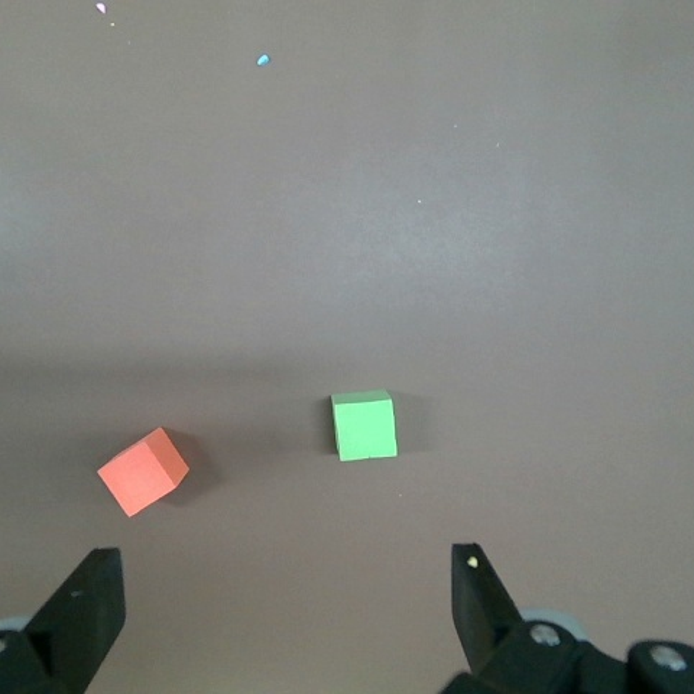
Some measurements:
Operator: If the orange block @ (151, 469) were moved halfway toward the green cube @ (366, 427), would it then be right of the green cube @ (366, 427) in the camera's view? Answer in JSON.
Robot: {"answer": "no"}
Operator: If crop_x is updated from the orange block @ (151, 469)'s center x to the green cube @ (366, 427)'s center x, does the crop move toward the left or right? Answer in JSON.
Robot: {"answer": "right"}
